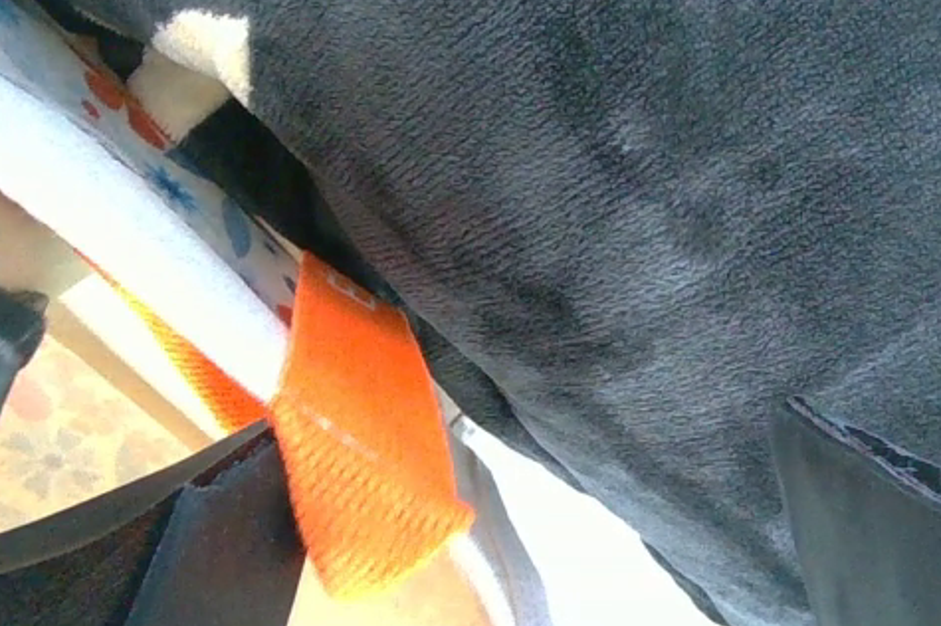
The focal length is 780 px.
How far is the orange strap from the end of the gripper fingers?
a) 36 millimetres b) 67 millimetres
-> a
